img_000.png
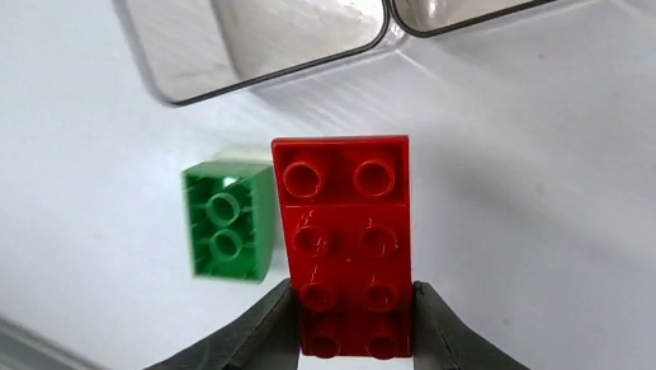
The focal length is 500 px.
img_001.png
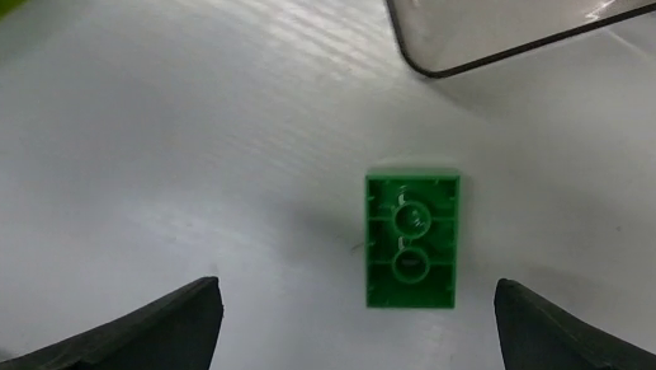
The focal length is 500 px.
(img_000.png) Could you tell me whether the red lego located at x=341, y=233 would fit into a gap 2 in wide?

yep

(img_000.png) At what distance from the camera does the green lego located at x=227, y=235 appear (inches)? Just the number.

8

